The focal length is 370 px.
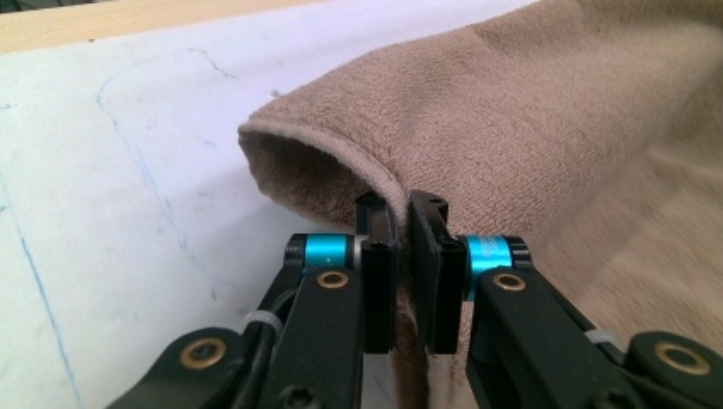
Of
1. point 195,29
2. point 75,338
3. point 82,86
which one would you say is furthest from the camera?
point 195,29

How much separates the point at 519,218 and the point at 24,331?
7.40 inches

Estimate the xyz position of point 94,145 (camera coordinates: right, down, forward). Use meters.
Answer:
(-0.138, -0.030, 0.190)

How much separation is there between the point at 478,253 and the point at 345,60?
23.1 cm

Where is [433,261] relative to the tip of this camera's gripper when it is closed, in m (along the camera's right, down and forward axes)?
(0.006, 0.005, -0.034)

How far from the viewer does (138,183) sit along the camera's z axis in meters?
0.182

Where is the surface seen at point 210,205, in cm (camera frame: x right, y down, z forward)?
(-7.5, 0.0, 18.2)

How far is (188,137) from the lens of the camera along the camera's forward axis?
8.06 inches

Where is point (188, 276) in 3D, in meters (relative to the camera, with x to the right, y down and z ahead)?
(-0.075, 0.031, 0.160)

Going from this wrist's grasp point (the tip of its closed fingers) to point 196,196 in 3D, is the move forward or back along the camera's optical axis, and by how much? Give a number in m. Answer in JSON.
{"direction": "forward", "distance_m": 0.070}

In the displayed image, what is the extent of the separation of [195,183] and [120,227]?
0.128ft

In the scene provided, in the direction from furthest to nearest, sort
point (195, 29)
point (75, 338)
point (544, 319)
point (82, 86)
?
1. point (195, 29)
2. point (82, 86)
3. point (75, 338)
4. point (544, 319)

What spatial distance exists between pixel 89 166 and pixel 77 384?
10.4 cm

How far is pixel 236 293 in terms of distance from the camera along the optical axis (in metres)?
0.159

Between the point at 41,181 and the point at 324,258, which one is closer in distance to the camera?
the point at 324,258

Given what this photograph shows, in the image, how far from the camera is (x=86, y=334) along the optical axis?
139mm

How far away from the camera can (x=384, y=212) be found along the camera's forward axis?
96mm

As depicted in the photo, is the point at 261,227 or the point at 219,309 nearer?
the point at 219,309

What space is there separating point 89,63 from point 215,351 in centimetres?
24.6

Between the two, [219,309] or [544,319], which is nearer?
[544,319]

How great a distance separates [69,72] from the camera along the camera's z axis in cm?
21.6

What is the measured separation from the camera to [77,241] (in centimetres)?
15.9

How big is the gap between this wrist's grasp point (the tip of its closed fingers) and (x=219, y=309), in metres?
0.088

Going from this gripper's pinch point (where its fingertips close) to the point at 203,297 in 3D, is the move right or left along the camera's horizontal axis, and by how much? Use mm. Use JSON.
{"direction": "left", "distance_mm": 76}

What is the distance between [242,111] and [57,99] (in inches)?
3.88

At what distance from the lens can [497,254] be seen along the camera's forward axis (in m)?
0.081

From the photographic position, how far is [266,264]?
0.170 metres
